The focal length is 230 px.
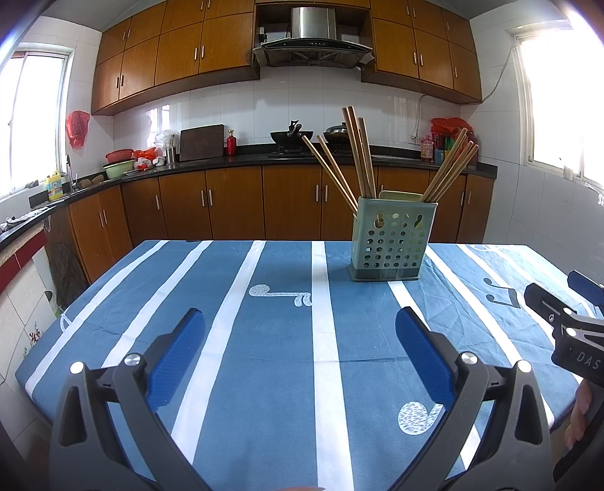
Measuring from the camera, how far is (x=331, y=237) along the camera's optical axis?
155.0 cm

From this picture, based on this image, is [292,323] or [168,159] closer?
[292,323]

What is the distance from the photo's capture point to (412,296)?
0.326 m

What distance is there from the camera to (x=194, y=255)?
446 mm

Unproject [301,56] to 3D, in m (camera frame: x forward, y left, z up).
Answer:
(1.292, -0.004, 1.411)

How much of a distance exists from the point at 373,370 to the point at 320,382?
0.188 feet

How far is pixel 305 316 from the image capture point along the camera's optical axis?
0.963ft

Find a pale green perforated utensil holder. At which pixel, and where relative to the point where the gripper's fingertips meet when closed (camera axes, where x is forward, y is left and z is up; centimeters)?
(390, 242), offset (21.1, -13.8, 4.1)

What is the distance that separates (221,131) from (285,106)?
563 mm

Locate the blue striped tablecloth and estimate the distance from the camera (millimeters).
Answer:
(279, 340), 254 millimeters

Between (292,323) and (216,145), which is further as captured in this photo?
(216,145)

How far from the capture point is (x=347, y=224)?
4.977ft

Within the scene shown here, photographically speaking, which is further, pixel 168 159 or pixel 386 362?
pixel 168 159

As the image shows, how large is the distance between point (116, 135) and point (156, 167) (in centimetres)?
85.4

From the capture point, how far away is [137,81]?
1135 millimetres

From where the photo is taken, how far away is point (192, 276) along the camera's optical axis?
377 millimetres

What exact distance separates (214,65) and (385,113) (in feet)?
4.743

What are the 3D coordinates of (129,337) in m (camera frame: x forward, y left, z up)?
(0.227, 0.228, -0.121)

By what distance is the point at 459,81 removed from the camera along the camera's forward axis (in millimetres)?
1223
